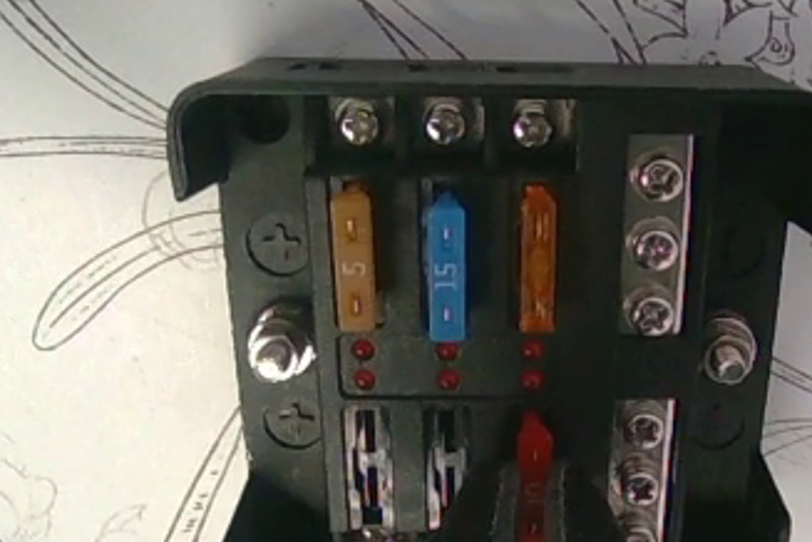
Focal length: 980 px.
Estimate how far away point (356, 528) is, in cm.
15.6
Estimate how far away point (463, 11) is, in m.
0.151
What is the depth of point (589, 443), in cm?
15.1
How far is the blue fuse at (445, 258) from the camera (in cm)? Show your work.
Actual span ≈ 2.1 cm
Edges: (445, 192), (445, 341)
Span in the image = 341 - 192 = 149 px
Depth = focal length * actual span / span in the image = 980 * 2.1 / 149 = 13.8 cm
